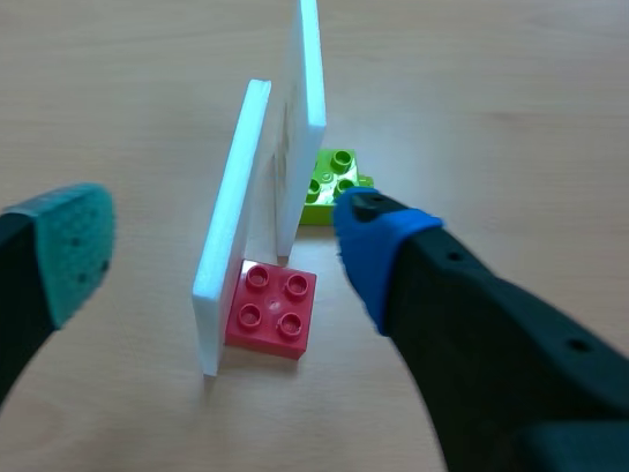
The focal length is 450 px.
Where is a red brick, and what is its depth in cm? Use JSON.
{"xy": [271, 307], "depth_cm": 18.4}
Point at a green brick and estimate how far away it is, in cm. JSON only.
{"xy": [329, 187], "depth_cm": 21.6}
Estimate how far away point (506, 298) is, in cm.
7.6
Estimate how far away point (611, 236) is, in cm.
23.1
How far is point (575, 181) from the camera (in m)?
0.247
